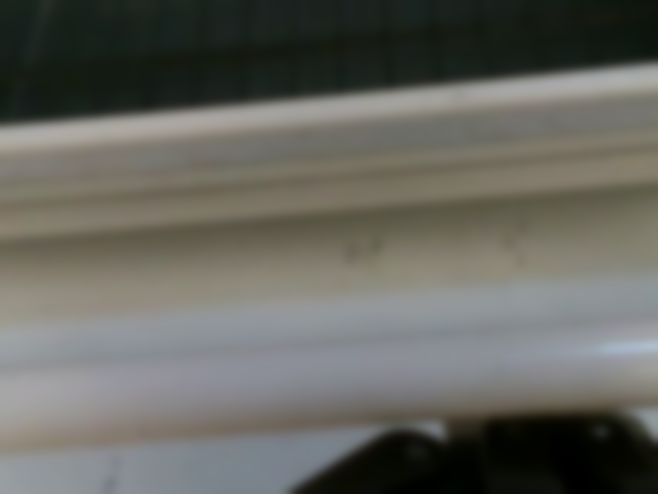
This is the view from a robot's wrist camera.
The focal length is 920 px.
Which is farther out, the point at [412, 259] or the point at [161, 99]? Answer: The point at [161, 99]
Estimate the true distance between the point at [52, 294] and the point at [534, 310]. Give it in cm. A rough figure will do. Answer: About 23 cm
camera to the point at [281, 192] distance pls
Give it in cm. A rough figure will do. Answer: About 40 cm
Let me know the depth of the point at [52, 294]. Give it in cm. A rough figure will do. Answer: About 44 cm
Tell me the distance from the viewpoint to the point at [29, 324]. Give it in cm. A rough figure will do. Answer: About 43 cm
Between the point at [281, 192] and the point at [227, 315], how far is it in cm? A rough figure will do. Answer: About 6 cm
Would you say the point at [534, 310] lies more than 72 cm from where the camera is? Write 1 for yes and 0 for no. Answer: 0
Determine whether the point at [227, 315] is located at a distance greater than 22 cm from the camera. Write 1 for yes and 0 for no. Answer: 1
